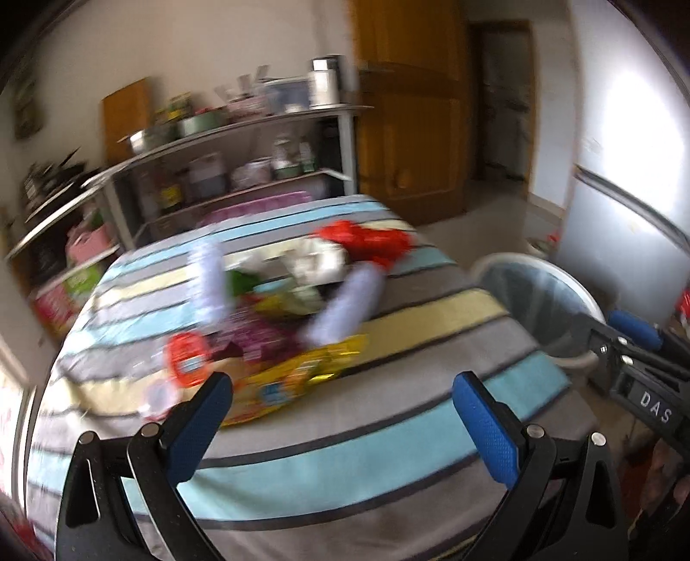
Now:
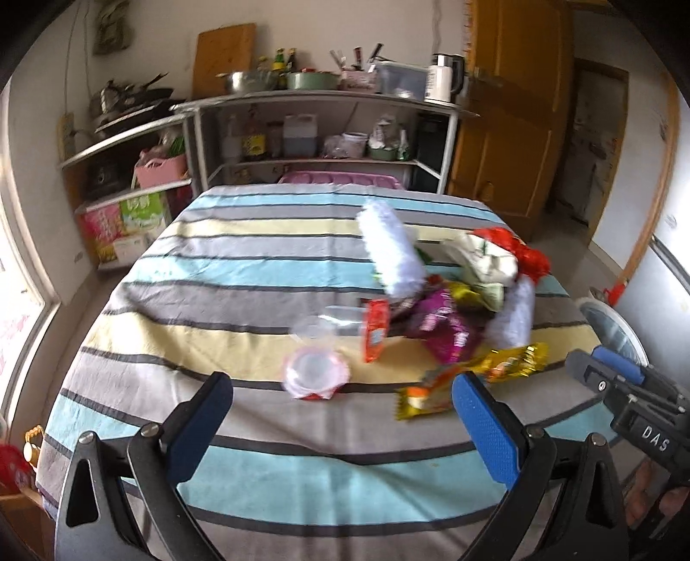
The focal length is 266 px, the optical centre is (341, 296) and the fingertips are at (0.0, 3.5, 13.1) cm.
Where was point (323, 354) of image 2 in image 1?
[164, 385]
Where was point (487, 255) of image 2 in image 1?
[310, 256]
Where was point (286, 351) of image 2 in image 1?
[144, 388]
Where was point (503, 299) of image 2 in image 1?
[321, 298]
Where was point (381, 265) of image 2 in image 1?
[197, 300]
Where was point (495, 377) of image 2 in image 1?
[296, 384]
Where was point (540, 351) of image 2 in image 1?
[357, 345]
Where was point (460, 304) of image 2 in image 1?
[270, 316]
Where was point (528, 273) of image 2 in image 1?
[375, 257]
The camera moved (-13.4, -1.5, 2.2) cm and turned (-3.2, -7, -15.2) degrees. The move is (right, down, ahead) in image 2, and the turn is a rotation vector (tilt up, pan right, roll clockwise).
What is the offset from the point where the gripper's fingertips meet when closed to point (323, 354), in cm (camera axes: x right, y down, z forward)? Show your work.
Same point in image 1: (164, 385)
Lens distortion: too large to triangulate
Depth by eye ≈ 19.3 cm
Right of the camera = (x - centre x) × depth / focal length = (323 - 341) × 19.3 / 266 = -1.3 cm
Down from the camera = (y - centre y) × depth / focal length = (354 - 296) × 19.3 / 266 = 4.2 cm
From the fingertips = (right, down, depth) - fingertips = (-1.3, 4.2, 19.3) - (0.0, 3.5, 13.1) = (-1.3, 0.7, 6.2) cm
Between the fingers? no
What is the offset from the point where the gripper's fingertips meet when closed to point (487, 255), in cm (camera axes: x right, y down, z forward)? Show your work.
Same point in image 1: (310, 256)
Lens distortion: too large to triangulate
Depth by eye ≈ 23.8 cm
Right of the camera ≈ 14.8 cm
Down from the camera ≈ -4.2 cm
From the fingertips = (right, down, depth) - fingertips = (14.8, -4.2, 23.8) - (0.0, 3.5, 13.1) = (14.8, -7.7, 10.7) cm
Between the fingers? no
